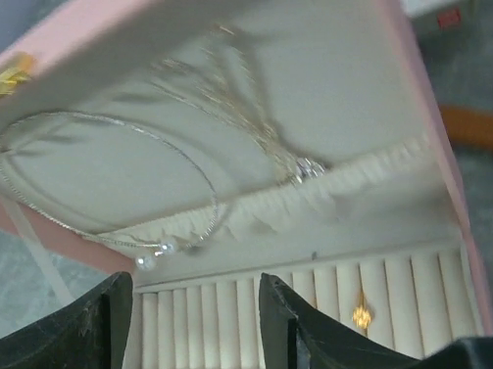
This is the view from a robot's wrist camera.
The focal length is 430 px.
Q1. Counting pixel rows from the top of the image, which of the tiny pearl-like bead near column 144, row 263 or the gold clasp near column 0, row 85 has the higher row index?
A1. the tiny pearl-like bead

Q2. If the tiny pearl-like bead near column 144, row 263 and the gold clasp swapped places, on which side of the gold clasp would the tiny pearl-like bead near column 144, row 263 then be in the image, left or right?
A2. left

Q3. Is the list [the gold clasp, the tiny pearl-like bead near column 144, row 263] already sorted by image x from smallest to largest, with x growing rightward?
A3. yes

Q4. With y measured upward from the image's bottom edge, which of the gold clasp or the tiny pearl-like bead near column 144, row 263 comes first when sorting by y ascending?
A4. the tiny pearl-like bead

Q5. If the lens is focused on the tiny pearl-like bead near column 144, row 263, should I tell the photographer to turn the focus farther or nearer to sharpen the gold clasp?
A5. nearer

